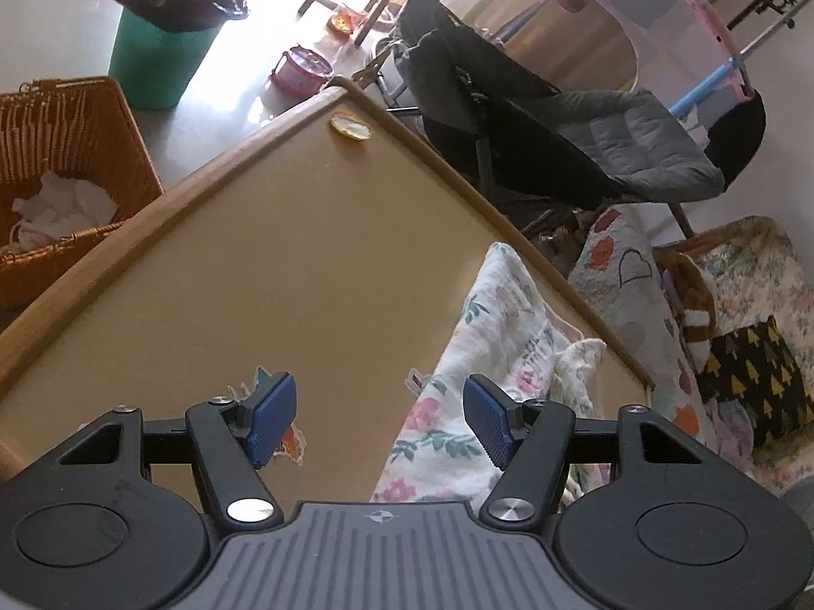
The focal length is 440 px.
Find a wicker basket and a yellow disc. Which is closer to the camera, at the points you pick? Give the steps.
Wicker basket: at (49, 125), depth ≈ 50.9 cm
Yellow disc: at (351, 128), depth ≈ 32.5 cm
Depths: 32.5 < 50.9
Closer to the camera: yellow disc
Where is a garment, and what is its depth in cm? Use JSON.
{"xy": [508, 335], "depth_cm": 27.7}
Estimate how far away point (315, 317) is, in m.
0.215
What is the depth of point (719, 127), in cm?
115.8
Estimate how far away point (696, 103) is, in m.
1.075
